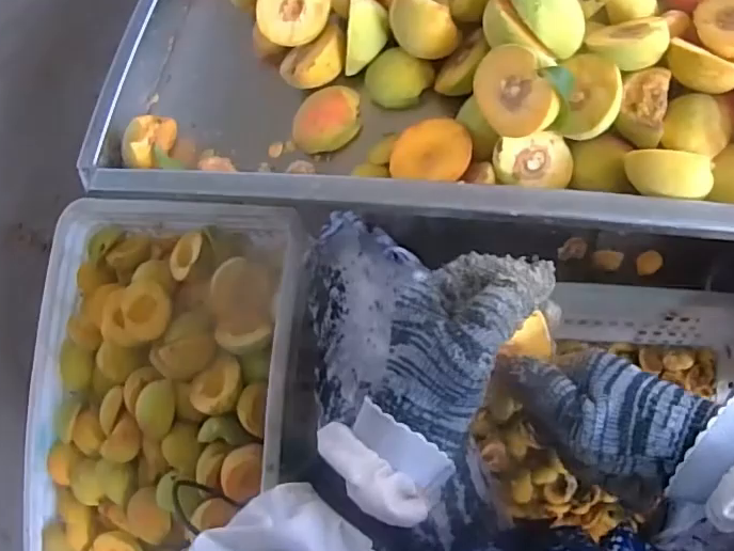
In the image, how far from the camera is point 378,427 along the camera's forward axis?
356 mm

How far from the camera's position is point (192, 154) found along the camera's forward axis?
601mm

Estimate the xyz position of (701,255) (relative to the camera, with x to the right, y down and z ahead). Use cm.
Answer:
(45.5, -2.7, 81.7)

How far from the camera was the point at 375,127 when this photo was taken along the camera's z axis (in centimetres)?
54.8

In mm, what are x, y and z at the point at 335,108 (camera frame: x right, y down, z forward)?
(-30, -135, 531)

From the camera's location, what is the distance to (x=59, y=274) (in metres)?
0.82

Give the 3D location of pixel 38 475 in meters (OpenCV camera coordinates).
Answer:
(-0.448, 0.247, 0.756)

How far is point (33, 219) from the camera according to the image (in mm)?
1405

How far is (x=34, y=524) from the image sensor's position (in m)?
0.75

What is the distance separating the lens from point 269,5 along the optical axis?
1.763 ft

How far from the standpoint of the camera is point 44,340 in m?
0.80

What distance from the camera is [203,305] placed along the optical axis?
2.434ft
